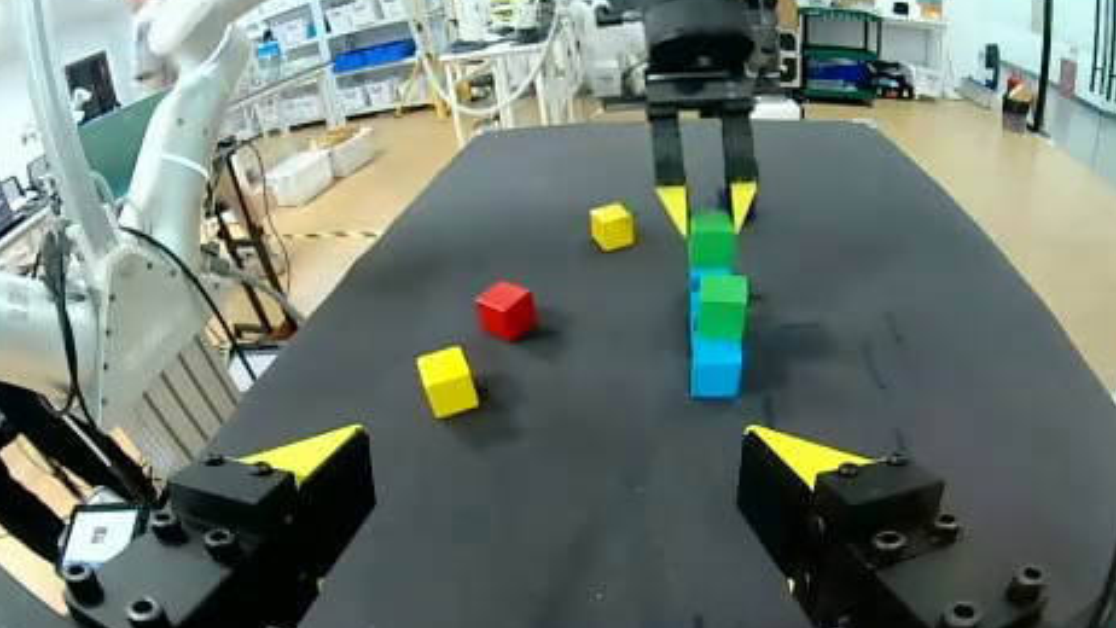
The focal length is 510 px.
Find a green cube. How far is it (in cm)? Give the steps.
Position in the image: (721, 295)
Edges: (722, 276), (722, 339)
Apparent span = 339 - 276 = 63 px
Physical span ~ 3.9 cm
Depth = focal length * physical span / apparent span = 510 * 3.9 / 63 = 31.6 cm
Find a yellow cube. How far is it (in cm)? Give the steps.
Position in the image: (443, 370)
Edges: (437, 350), (458, 412)
Apparent span = sqrt((458 - 437)**2 + (412 - 350)**2) = 65 px
Physical span ~ 4.2 cm
Depth = focal length * physical span / apparent span = 510 * 4.2 / 65 = 33.0 cm
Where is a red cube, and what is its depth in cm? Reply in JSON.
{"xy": [506, 310], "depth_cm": 36.5}
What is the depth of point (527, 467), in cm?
27.5
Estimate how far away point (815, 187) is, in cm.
55.2
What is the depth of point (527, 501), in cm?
25.4
